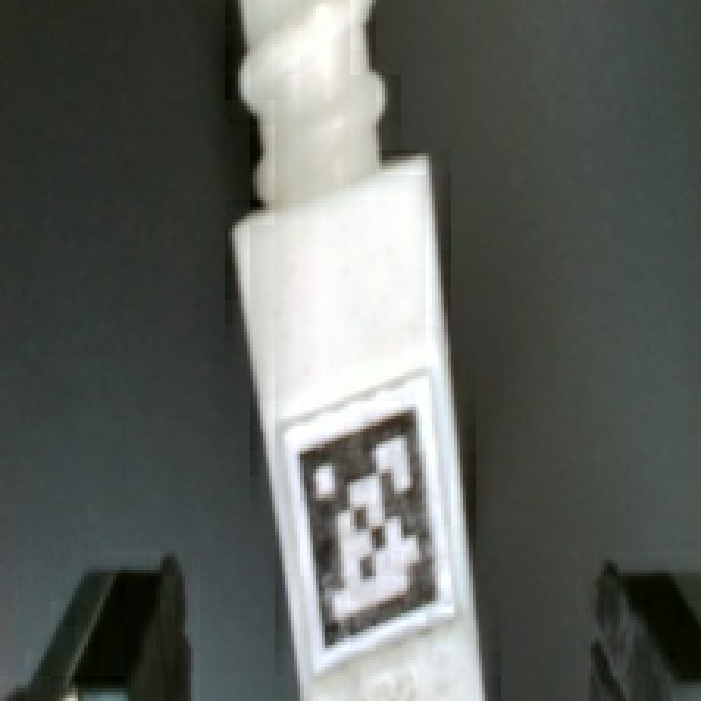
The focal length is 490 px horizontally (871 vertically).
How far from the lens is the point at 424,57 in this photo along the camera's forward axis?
4.13 inches

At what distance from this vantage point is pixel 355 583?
8.1 centimetres

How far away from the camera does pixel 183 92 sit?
101mm

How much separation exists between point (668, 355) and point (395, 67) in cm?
7.5

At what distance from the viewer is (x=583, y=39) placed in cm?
10.8

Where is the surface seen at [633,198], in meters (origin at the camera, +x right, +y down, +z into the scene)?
(0.063, -0.019, 0.113)

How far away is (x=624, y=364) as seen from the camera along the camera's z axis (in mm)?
116

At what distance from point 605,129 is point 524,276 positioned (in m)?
0.025

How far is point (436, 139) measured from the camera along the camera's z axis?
4.20 inches

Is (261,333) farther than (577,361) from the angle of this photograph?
No

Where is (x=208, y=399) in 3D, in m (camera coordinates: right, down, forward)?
(-0.032, 0.007, 0.107)

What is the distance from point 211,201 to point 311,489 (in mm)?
45

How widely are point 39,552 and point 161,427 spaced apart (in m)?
0.030

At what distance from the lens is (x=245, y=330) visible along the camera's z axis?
10.6 cm

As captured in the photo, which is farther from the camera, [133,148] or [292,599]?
[133,148]

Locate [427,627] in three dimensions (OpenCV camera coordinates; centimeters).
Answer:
(1.2, 2.7, 8.3)

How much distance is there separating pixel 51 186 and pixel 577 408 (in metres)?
0.117

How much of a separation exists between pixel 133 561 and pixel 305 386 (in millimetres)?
57

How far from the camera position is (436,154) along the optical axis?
10.7 cm

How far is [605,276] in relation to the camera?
11.4 cm
